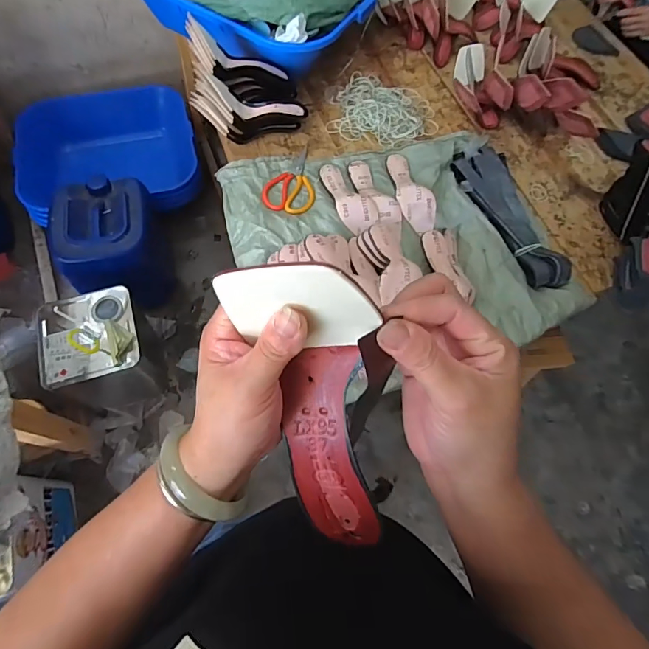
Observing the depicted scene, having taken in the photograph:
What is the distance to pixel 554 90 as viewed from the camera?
0.954 metres

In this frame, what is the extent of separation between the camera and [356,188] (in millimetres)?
927

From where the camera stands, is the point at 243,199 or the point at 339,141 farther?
the point at 339,141

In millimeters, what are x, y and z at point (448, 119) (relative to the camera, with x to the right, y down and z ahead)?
(312, -519, 1055)

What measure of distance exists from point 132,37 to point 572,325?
2063 mm

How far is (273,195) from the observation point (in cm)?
91.1

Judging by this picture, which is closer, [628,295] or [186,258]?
[628,295]

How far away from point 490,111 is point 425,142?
0.202 m

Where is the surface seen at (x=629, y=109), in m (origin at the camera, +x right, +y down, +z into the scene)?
(0.800, -0.570, 1.125)

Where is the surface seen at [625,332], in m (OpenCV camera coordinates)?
(1.156, 0.019, 1.746)

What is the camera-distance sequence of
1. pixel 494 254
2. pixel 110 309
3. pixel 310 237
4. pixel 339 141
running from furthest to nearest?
pixel 110 309 → pixel 339 141 → pixel 494 254 → pixel 310 237

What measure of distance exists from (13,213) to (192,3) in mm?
1168

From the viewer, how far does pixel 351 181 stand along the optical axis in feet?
3.080

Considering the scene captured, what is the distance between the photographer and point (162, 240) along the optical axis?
5.410 ft

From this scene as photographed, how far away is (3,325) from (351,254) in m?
1.331

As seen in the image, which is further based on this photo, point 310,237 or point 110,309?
point 110,309

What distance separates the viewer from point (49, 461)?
137.1 centimetres

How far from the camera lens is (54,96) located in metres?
1.577

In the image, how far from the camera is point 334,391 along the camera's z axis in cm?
26.6

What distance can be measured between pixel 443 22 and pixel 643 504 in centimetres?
160.1

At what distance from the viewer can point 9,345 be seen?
1464 millimetres

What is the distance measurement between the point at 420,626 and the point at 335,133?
3.111 ft

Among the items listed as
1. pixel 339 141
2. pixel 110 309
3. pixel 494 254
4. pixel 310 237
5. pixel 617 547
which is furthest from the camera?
pixel 617 547
